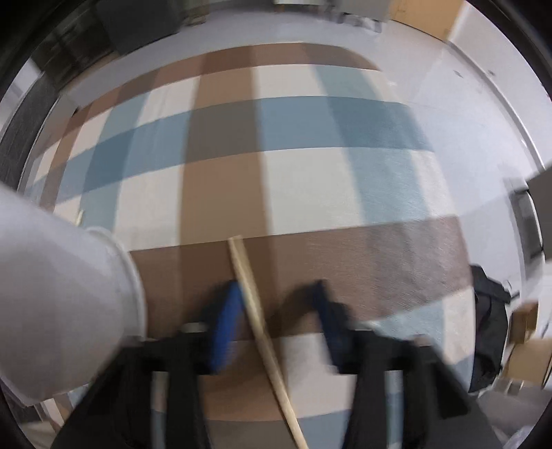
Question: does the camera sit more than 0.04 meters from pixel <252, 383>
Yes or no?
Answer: Yes.

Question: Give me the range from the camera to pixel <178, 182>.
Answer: 0.114 meters.

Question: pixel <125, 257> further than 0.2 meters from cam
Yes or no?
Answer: No.

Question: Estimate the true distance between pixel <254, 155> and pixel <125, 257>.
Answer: Around 0.098 meters, point to point.

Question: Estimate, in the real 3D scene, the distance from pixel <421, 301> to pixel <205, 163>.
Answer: About 0.149 meters apart.

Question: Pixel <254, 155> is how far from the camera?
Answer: 0.118 meters.

